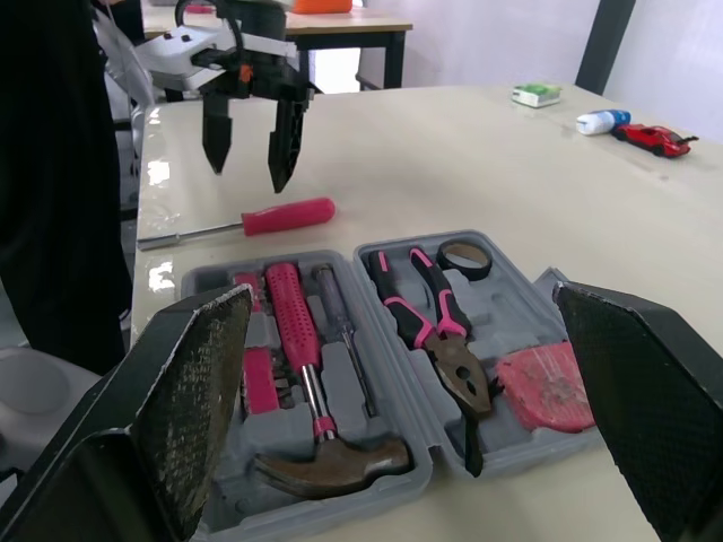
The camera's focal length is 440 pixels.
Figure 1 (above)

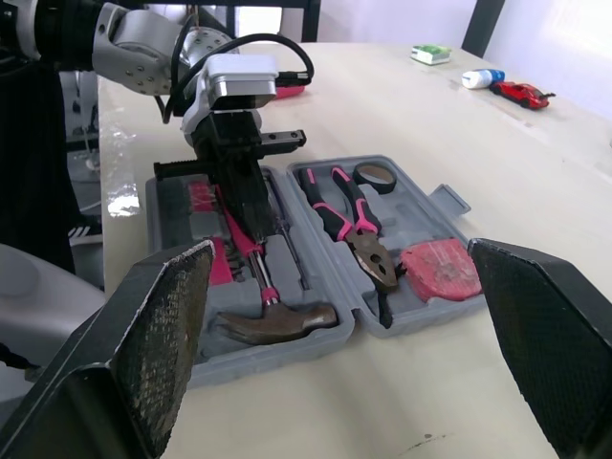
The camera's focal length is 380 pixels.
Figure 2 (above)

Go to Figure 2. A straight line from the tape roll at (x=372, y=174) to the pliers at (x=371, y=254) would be 0.115 m long.
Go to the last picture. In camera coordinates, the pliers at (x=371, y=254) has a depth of 0.289 m.
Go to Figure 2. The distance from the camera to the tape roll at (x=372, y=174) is 0.374 m.
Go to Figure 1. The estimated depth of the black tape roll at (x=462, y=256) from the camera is 0.355 m.
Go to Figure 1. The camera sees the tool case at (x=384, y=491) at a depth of 0.207 m.
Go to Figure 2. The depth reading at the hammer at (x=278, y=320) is 0.238 m.
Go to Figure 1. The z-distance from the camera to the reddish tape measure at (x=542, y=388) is 0.250 m.
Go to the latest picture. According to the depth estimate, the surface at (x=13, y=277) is 0.349 m from the camera.
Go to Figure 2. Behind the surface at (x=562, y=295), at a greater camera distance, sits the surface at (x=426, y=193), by 0.315 m.
